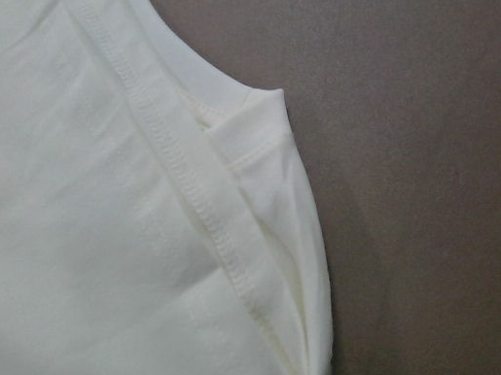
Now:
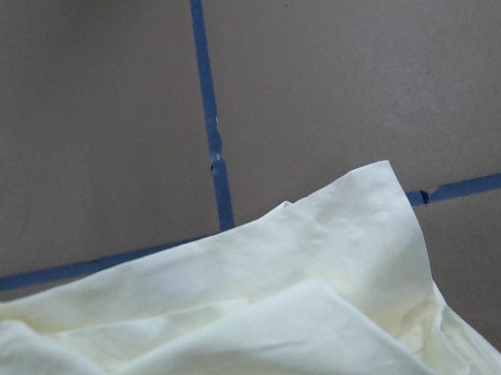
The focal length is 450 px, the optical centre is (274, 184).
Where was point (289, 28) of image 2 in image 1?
out of view
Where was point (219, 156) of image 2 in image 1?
out of view
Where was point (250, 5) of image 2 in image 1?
out of view
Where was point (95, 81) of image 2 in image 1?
out of view
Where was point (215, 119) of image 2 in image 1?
out of view
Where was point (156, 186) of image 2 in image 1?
out of view
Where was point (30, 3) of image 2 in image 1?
out of view
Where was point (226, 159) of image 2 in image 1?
out of view
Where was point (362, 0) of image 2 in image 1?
out of view
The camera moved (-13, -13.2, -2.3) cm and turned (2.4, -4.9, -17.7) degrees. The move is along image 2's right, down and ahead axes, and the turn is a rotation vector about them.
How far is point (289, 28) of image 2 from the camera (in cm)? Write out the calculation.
In image 1: out of view, so can't triangulate
Depth by eye: about 35.5 cm
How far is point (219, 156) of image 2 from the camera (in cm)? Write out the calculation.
In image 1: out of view, so can't triangulate
Depth by eye: about 31.7 cm
